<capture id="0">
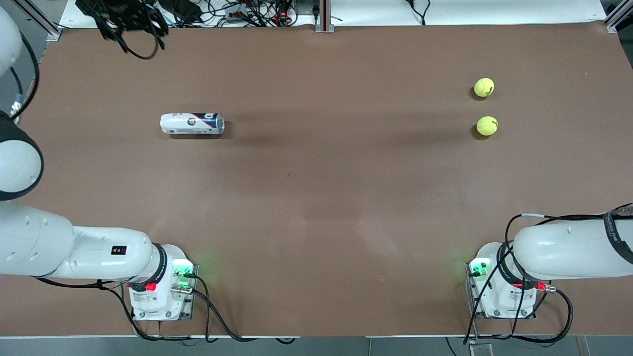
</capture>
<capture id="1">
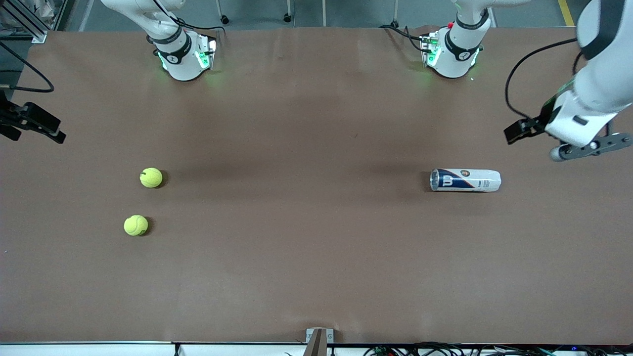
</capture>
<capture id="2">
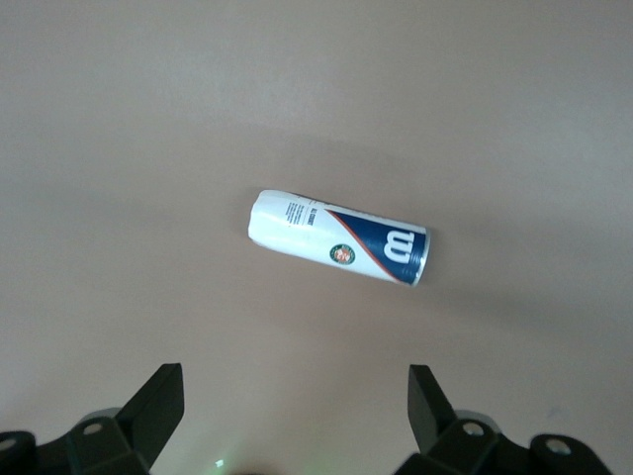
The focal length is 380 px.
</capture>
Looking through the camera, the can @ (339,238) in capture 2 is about 44.3 centimetres away.
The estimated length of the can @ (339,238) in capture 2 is 20.9 centimetres.
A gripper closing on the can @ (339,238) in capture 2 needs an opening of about 7.1 centimetres.
